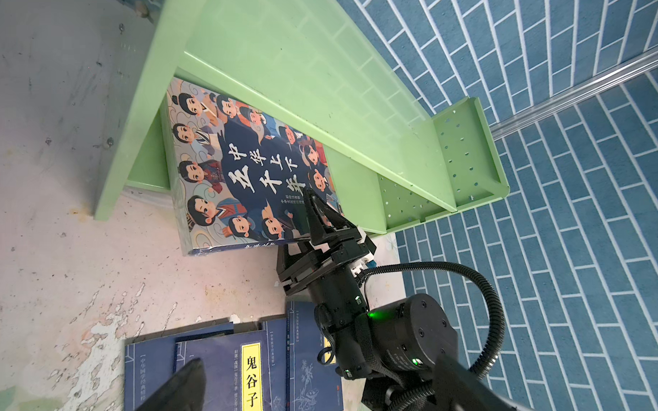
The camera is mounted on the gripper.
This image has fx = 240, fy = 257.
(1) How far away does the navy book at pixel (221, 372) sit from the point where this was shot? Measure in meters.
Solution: Maybe 0.309 m.
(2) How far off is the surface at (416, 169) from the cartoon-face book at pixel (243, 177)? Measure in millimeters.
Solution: Looks like 235 mm.
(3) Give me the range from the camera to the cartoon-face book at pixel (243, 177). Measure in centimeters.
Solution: It's 26.3 cm away.
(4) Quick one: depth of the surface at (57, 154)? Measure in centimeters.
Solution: The depth is 27.7 cm.
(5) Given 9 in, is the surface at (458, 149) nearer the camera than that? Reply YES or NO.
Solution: NO
